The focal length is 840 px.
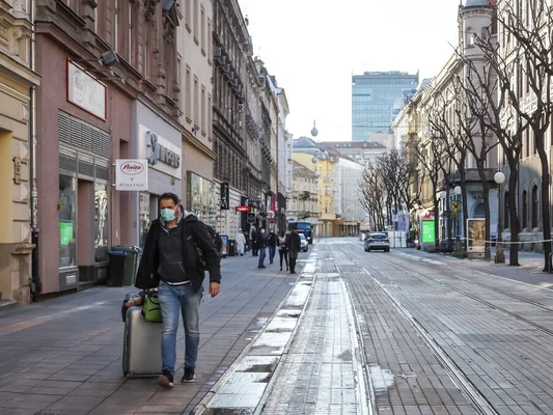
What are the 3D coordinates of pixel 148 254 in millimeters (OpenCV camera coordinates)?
(-1247, 461, 8168)

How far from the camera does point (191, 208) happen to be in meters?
36.2

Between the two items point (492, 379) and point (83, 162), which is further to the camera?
point (83, 162)

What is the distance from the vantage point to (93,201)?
69.4ft

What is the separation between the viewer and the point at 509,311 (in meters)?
15.5

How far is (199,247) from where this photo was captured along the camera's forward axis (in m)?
8.13

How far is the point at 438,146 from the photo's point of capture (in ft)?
240

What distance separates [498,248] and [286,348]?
29167 millimetres

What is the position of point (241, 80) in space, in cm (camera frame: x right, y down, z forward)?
(-258, -930, 6123)

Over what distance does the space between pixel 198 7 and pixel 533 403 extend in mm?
34628

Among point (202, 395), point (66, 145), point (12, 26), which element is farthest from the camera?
point (66, 145)

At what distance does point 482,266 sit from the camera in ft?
117

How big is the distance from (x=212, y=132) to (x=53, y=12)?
2668cm

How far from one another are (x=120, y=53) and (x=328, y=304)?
34.9 ft

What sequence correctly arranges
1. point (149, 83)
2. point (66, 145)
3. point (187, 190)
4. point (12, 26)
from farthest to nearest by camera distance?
point (187, 190), point (149, 83), point (66, 145), point (12, 26)

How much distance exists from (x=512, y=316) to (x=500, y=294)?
17.9ft

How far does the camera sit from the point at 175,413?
6.88 meters

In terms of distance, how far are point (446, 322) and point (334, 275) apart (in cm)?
1521

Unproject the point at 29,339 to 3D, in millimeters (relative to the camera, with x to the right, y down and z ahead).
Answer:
(-3276, 1755, 11079)

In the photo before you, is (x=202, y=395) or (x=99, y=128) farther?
(x=99, y=128)

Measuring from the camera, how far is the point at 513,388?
313 inches

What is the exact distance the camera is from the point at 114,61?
2011 cm

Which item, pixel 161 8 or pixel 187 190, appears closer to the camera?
pixel 161 8
